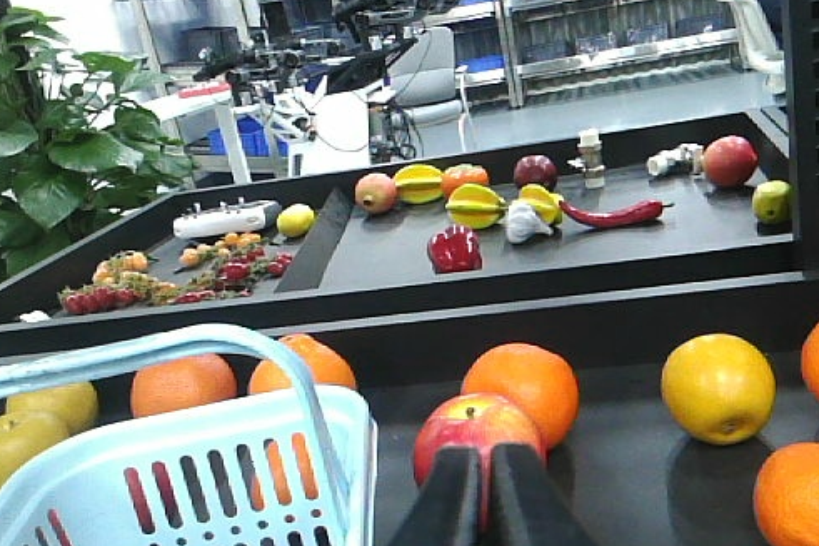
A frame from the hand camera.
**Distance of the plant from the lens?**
~2.4m

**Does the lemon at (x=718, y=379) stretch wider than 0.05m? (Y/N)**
Y

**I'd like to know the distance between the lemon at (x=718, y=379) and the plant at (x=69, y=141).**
~2.3m

